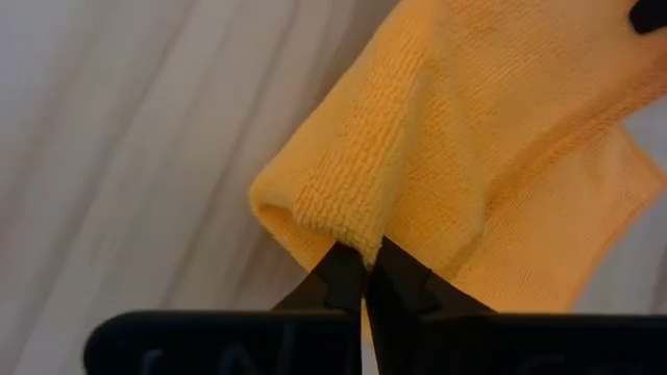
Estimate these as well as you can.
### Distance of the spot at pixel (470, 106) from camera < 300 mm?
Yes.

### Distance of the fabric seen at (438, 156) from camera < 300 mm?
Yes.

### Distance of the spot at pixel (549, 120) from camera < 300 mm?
Yes.

